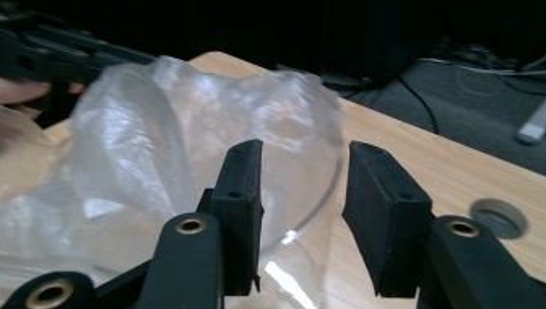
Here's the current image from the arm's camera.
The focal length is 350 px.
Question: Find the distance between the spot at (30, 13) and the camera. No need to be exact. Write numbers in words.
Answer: Twenty-five centimetres

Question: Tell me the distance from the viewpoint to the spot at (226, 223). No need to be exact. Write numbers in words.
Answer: Seven centimetres

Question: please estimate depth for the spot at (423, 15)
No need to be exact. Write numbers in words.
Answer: One hundred sixty-three centimetres

